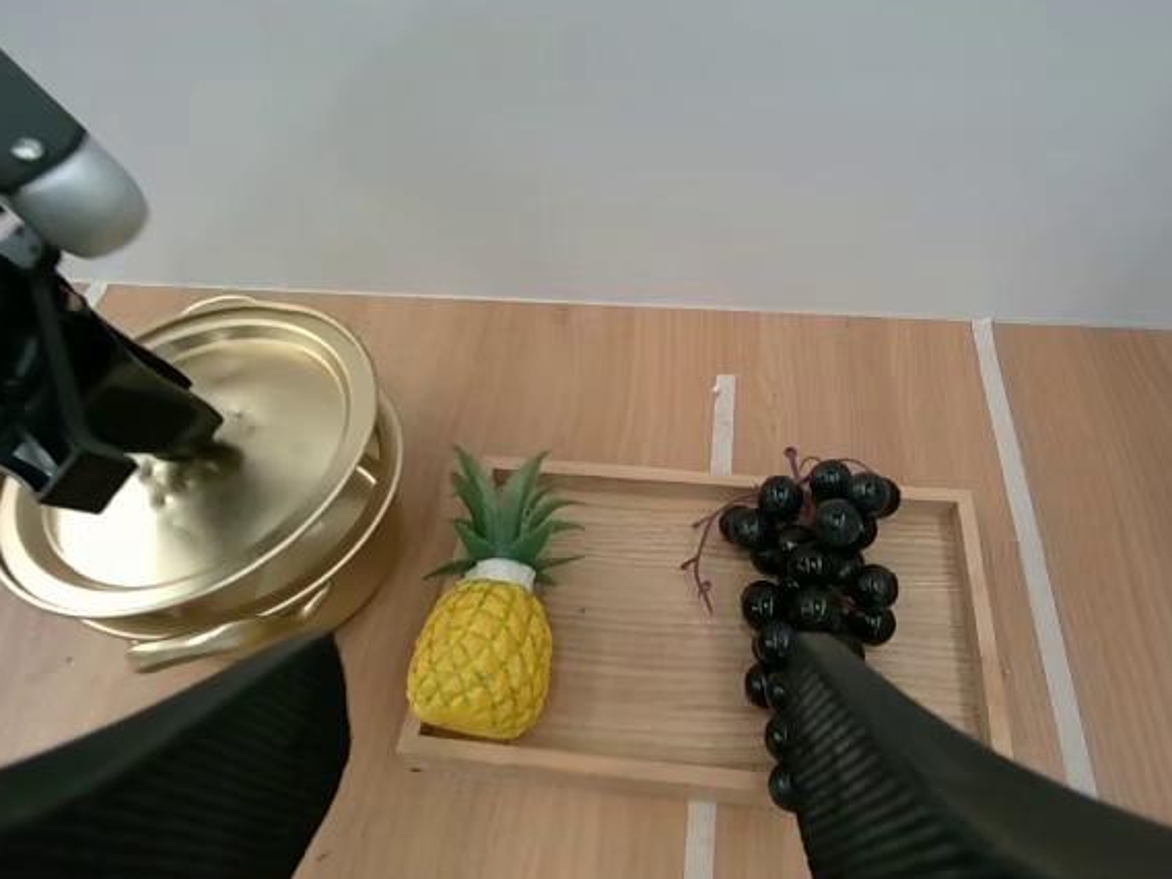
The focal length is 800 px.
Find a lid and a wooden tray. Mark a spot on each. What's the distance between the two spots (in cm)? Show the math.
Lid: pixel (190, 525), depth ≈ 33.5 cm
Wooden tray: pixel (647, 711), depth ≈ 36.5 cm
Difference in the image plane ≈ 21.2 cm
Depth difference = 36.5 − 33.5 = 3.0 cm
Total distance = √(difference in the image plane² + depth difference²) = √(21.2² + 3.0²) = 21.4 cm
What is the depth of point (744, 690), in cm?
37.0
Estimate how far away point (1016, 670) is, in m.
0.380
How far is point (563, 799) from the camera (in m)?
0.351
